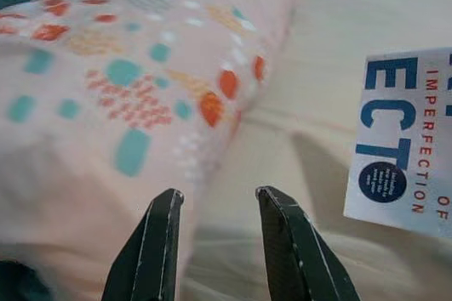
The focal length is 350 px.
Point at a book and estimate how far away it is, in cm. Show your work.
Location: (414, 142)
Endpoints: (404, 52), (404, 229)
Size in the image = 229 − 52 = 177 px
True size ≈ 14.3 cm
Depth = focal length × true size / size in the image = 350 × 14.3 / 177 = 28.3 cm
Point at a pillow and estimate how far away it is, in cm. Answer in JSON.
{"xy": [66, 100], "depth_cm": 27.6}
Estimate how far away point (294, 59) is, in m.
0.553
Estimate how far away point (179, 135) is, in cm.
29.2
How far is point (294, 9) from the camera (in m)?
0.723
